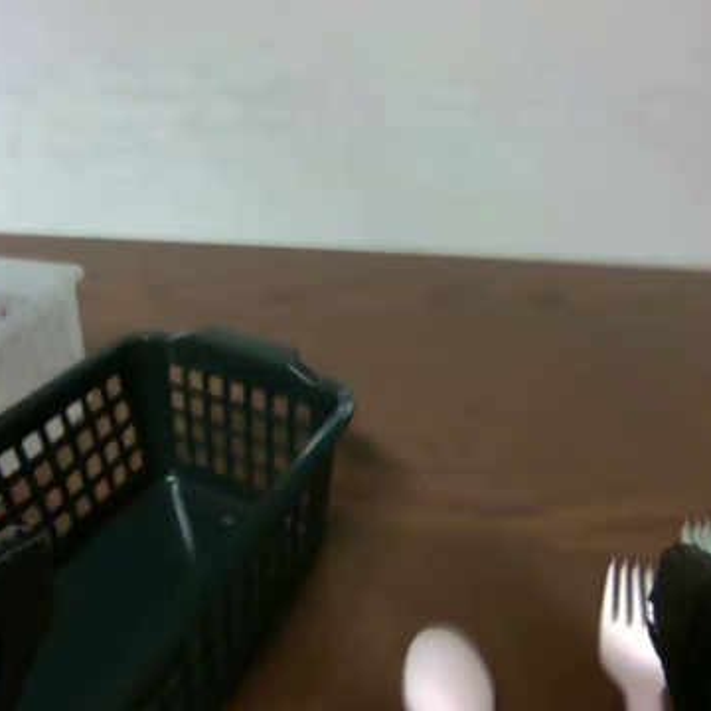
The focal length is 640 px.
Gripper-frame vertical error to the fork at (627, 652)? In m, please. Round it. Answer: You'd move 0.15 m down.
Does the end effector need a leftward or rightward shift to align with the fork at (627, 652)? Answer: Pretty sure it's right.
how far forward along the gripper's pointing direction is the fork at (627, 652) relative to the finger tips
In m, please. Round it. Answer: Estimated 0.12 m.
